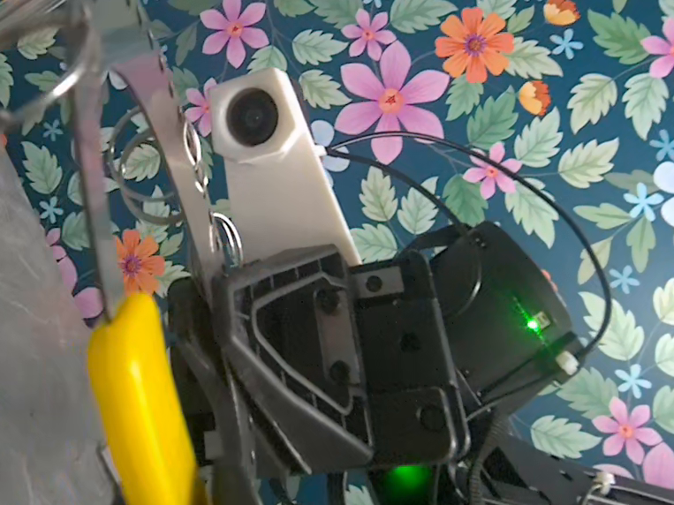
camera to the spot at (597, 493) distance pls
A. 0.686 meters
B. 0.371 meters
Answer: B.
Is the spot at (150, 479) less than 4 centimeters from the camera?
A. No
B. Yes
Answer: A.
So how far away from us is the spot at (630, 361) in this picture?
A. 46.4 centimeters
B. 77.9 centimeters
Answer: B.
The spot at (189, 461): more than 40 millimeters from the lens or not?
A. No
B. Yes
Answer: B.
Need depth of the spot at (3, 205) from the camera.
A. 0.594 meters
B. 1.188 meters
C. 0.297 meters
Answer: A.
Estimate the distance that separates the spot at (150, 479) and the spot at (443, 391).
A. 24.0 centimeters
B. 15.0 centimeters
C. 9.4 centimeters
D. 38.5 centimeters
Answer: B.
